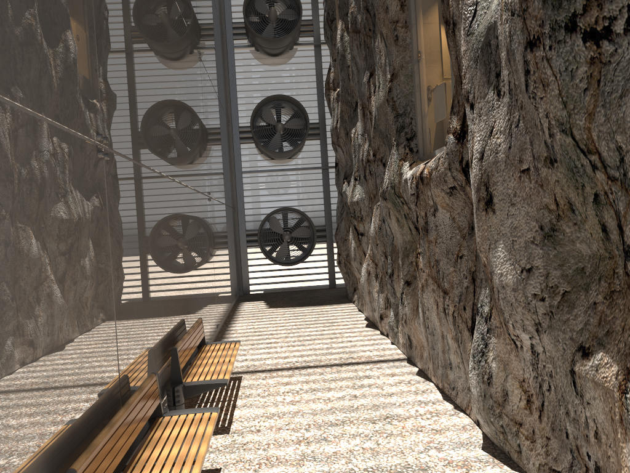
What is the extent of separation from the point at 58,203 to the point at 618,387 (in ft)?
10.1

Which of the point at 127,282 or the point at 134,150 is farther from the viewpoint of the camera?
the point at 134,150

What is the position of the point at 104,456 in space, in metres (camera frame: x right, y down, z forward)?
(-1.16, 1.21, 3.01)

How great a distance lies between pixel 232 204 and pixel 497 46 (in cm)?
1181

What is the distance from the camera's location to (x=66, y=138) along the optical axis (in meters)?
3.14

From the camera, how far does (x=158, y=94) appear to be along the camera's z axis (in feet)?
19.2

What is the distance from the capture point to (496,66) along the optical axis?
12.9ft

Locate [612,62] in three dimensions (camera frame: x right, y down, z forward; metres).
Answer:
(1.45, -0.85, 2.67)

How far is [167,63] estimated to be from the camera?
654 centimetres

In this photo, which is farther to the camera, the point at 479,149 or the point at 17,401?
the point at 479,149

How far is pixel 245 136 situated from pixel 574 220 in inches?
533

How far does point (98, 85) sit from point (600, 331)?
3562 millimetres

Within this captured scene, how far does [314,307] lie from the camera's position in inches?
497

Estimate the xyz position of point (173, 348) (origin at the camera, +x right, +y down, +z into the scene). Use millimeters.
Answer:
(-1370, 1084, 5269)

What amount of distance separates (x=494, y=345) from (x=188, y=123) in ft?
18.0

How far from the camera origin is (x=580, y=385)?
322 centimetres

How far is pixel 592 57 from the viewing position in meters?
2.76

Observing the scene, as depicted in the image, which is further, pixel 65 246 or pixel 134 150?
pixel 134 150

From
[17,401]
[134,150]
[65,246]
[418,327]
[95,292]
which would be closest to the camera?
[17,401]

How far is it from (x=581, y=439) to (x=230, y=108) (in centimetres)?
1406

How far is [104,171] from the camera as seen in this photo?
12.5 feet

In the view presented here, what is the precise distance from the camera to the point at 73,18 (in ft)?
11.1

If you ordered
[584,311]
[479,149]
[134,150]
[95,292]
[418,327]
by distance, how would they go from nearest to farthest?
[584,311], [95,292], [479,149], [134,150], [418,327]
